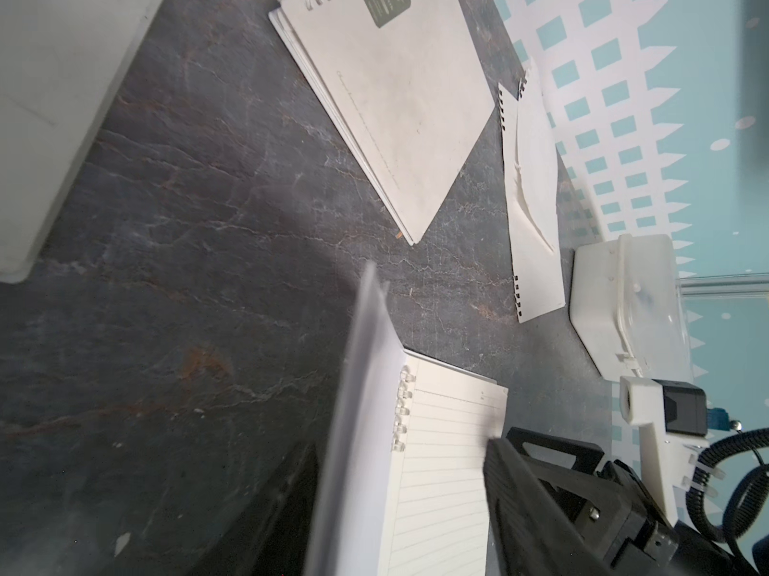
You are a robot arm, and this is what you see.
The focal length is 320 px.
Laterally, the large lined page at 434,541 lies away from the gripper tips by 2.8 cm right.
From the look of it, the large lined page at 434,541 is 23.2 cm from the camera.
